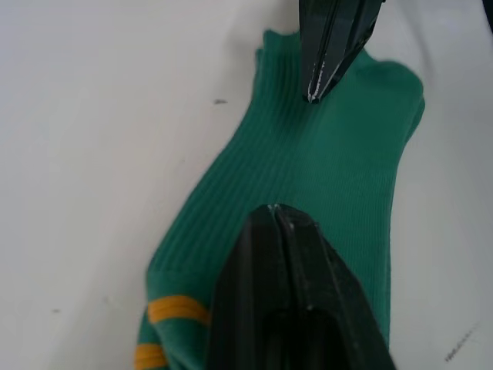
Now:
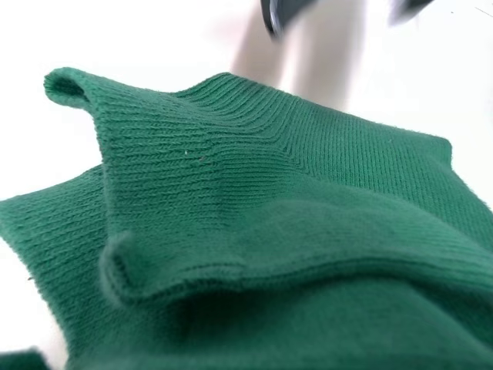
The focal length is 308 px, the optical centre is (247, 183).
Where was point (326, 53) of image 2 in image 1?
hidden
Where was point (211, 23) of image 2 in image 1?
[224, 44]
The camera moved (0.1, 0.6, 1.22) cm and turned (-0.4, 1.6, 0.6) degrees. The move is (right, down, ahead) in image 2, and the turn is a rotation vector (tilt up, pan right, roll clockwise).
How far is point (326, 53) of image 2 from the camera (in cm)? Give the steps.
Same point in image 1: hidden, so can't triangulate
Depth ≈ 17.4 cm
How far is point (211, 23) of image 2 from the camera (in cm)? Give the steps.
Same point in image 1: (224, 44)
Lens distortion: small
With the camera's turn undone = (224, 44) rotated by (0.4, -1.6, -0.6) degrees = (214, 41)
Shift in y = 41 - 23 = 18 px
Pixels from centre = 41 - 183 = -142 px
Depth = (focal length × move down - pixels from centre × move ahead) / shift = (308 × 0.6 - (-142) × 1.22) / 18 = (184.8 - (-173.24)) / 18 = 358.04 / 18 = 19.9 cm
